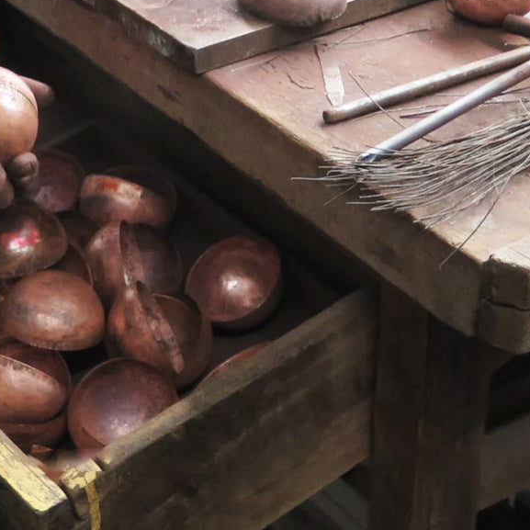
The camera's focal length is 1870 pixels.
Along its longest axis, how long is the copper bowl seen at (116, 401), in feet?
Roughly 0.3 feet.
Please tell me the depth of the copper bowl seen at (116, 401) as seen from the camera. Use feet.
Roughly 4.6 feet.
